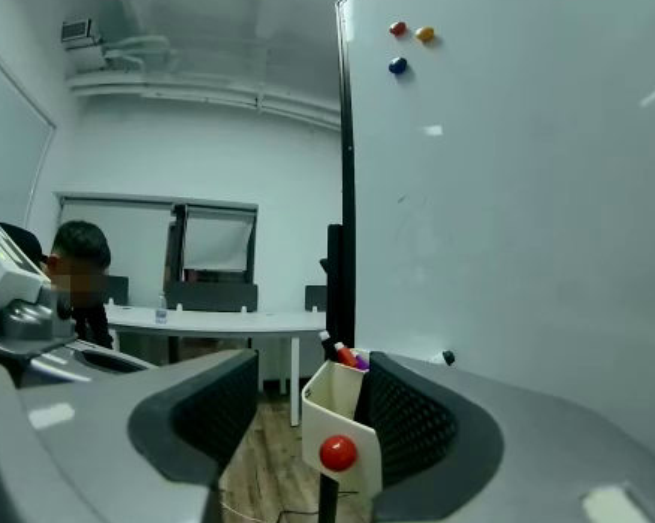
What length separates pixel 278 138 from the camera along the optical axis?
217.5cm

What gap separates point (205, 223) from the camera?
2.095 metres

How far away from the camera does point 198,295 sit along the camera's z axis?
176.6cm

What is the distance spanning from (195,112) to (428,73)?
2.540 m

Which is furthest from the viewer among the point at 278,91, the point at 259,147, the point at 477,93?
the point at 259,147

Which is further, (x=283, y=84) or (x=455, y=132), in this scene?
(x=283, y=84)

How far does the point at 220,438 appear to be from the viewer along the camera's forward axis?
0.064 m

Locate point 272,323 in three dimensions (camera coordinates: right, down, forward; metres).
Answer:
(-0.392, 0.454, 1.594)

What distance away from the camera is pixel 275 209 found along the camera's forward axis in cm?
217.2

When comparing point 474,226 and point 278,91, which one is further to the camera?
point 278,91

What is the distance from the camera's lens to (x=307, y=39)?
67.04 inches

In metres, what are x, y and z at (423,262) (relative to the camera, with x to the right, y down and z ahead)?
(0.107, 0.002, 0.242)

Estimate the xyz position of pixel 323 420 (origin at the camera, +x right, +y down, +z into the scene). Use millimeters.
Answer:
(-2, 143, 182)

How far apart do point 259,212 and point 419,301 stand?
208.8 cm

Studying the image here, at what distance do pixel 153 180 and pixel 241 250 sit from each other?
1131 mm

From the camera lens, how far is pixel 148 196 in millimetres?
1719

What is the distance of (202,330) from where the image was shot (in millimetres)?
1275

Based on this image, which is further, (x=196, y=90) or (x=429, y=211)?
(x=196, y=90)

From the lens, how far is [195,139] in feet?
6.103

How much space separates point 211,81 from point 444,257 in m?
2.475

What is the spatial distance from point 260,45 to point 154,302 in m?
2.793

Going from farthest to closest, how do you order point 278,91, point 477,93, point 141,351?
point 278,91 → point 141,351 → point 477,93

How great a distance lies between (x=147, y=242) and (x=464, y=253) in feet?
7.873
